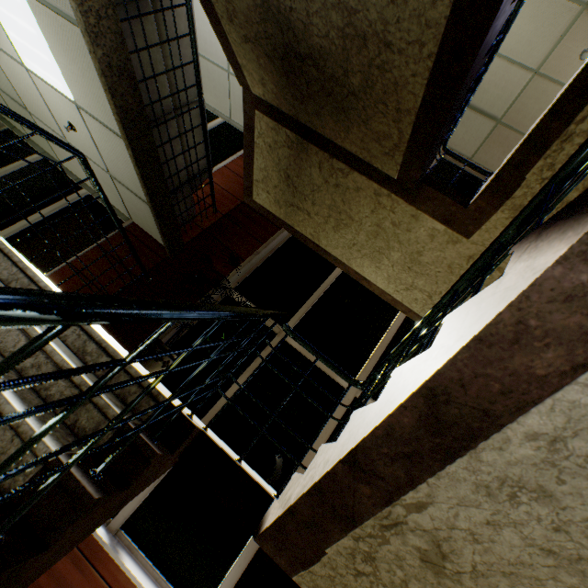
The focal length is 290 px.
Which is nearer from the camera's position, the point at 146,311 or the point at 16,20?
the point at 146,311

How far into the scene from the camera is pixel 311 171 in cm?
424

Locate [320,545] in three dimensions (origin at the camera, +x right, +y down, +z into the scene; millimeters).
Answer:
(116, 1111, 1300)

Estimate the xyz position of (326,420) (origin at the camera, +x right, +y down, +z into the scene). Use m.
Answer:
(0.24, 0.92, 2.14)

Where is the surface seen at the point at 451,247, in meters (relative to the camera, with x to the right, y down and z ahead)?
(1.97, -0.58, 3.67)

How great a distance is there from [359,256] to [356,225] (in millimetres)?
595

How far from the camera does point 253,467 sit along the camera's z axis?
12.6 ft

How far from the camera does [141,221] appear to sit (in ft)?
16.1

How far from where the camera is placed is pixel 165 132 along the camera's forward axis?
3.78 metres

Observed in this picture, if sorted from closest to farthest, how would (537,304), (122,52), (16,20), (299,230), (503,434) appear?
(537,304) < (503,434) < (122,52) < (16,20) < (299,230)

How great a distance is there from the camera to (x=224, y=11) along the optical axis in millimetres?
2789

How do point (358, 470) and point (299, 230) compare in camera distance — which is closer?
point (358, 470)

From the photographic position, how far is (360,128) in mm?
3020

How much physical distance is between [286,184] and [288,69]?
1871 mm

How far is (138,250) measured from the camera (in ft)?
16.2

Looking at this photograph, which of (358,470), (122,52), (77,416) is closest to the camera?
(358,470)

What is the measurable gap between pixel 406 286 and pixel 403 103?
279 centimetres

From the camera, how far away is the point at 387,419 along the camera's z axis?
0.97 metres

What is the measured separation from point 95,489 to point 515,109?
9047mm

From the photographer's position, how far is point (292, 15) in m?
2.29

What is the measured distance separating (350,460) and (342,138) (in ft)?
11.2

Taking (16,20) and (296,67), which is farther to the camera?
(16,20)

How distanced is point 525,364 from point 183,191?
15.7ft
